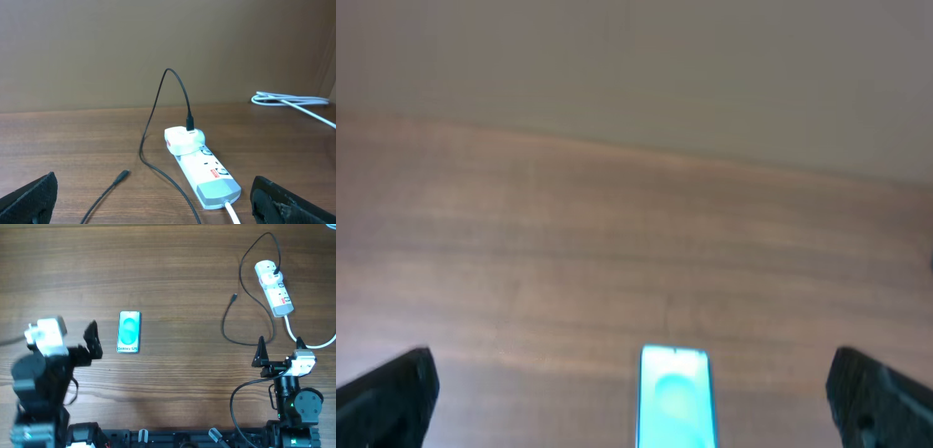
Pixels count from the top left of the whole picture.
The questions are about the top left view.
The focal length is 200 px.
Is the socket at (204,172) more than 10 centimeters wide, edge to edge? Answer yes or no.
no
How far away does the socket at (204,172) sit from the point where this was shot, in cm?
~32.5 centimeters
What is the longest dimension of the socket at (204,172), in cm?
~15.4 centimeters
